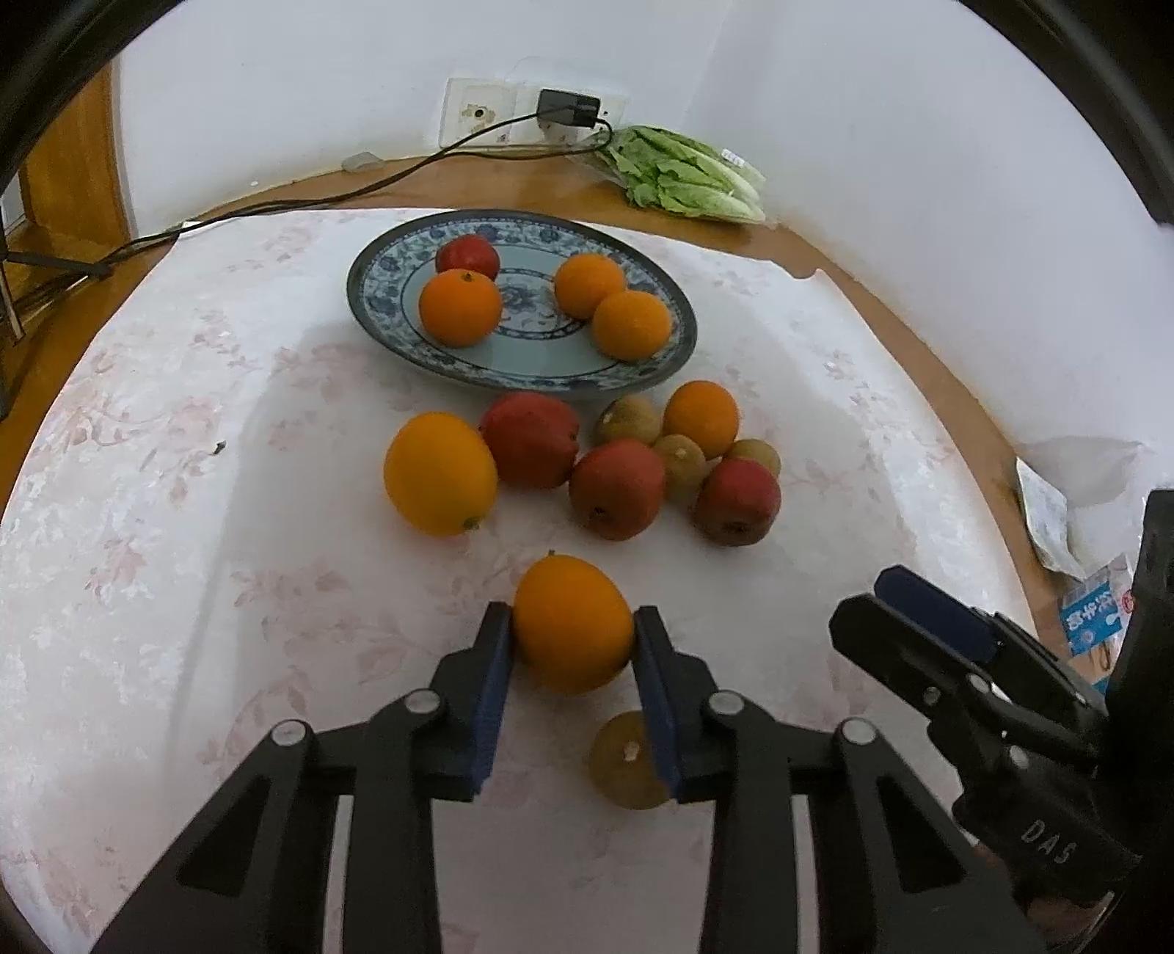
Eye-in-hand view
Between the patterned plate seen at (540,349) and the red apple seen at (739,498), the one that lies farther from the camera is the patterned plate.
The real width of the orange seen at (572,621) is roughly 30 mm.
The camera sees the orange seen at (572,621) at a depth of 105 mm.
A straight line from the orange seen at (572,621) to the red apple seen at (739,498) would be 76 mm long.
